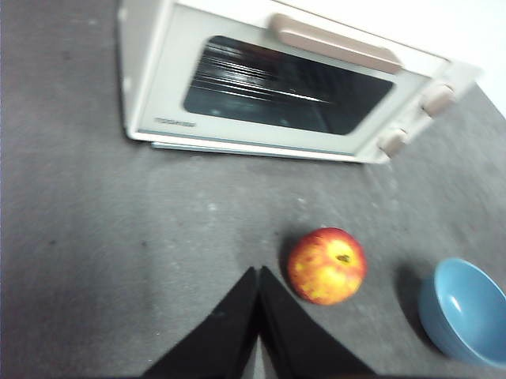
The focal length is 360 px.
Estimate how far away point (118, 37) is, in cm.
48.6
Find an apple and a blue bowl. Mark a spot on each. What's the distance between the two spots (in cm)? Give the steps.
Apple: pixel (327, 264), depth: about 33.9 cm
Blue bowl: pixel (461, 302), depth: about 45.5 cm
Offset in the image plane: about 20.3 cm
Depth offset = 45.5 - 33.9 = 11.6 cm
Distance = sqrt(offset in the image plane^2 + depth offset^2) = sqrt(20.3^2 + 11.6^2) = 23.4 cm
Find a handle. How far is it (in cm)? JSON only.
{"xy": [303, 35], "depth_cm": 27.6}
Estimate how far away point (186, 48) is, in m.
0.29
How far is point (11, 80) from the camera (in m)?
0.37
